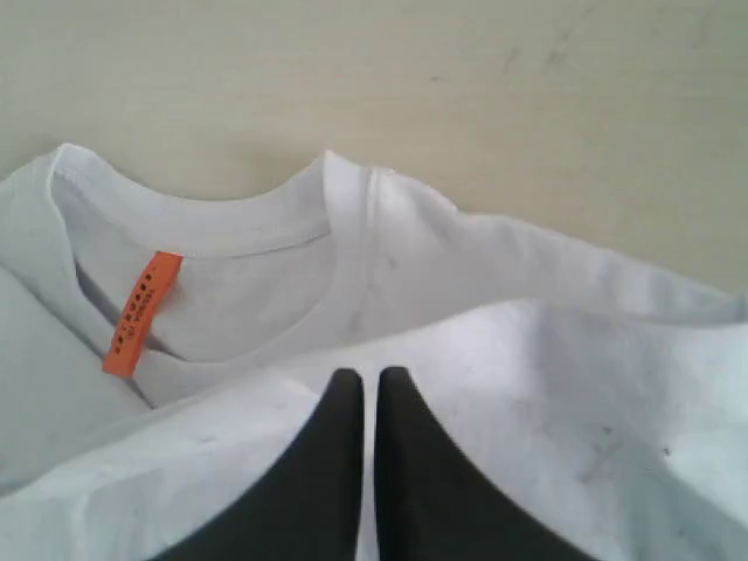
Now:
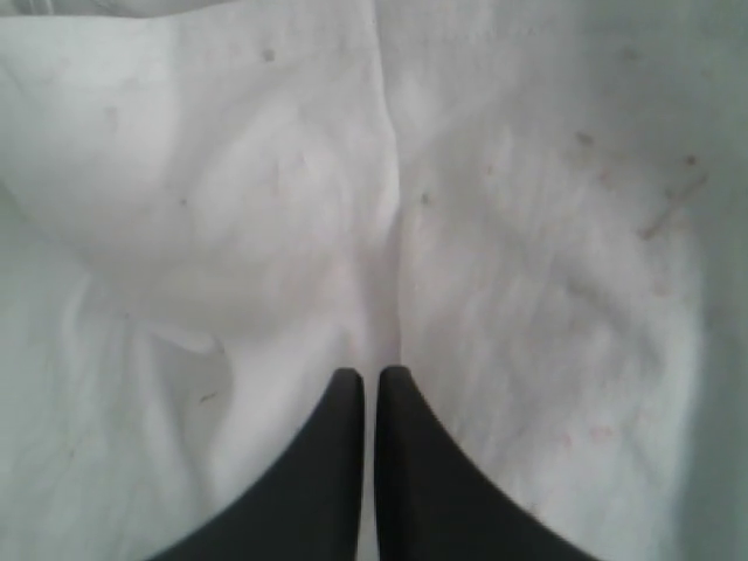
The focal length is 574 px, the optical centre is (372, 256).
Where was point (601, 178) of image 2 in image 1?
[545, 424]
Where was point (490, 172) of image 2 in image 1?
[456, 411]
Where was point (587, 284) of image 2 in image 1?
[542, 515]
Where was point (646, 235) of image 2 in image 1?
[584, 479]
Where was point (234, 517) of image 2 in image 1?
on the gripper
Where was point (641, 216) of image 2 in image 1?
[577, 464]
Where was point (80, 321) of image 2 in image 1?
[90, 519]
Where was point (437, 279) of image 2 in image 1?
hidden
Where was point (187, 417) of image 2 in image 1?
out of view
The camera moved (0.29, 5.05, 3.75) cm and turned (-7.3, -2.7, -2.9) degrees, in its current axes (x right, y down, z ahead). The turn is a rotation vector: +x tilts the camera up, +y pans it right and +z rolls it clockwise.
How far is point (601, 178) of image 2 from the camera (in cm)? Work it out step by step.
Same point in image 1: (545, 424)
Lens distortion: small
Corrected for the turn = (545, 424) rotated by (7.3, 2.7, 2.9) degrees = (563, 358)
Disparity in y = 358 − 178 = 180 px
Pixels from centre = 358 − 256 = 102 px
Depth = (focal length × move down − pixels from centre × move ahead) ÷ disparity = (574 × 5.05 − 102 × 3.75) ÷ 180 = (2898.7 − 382.5) ÷ 180 = 2516.2 ÷ 180 = 14.0 cm
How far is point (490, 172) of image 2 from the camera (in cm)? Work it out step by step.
Same point in image 1: (456, 411)
Lens distortion: small
Corrected for the turn = (456, 411) rotated by (7.3, 2.7, 2.9) degrees = (475, 340)
Disparity in y = 340 − 172 = 168 px
Pixels from centre = 340 − 256 = 84 px
Depth = (focal length × move down − pixels from centre × move ahead) ÷ disparity = (574 × 5.05 − 84 × 3.75) ÷ 168 = (2898.7 − 315) ÷ 168 = 2583.7 ÷ 168 = 15.4 cm
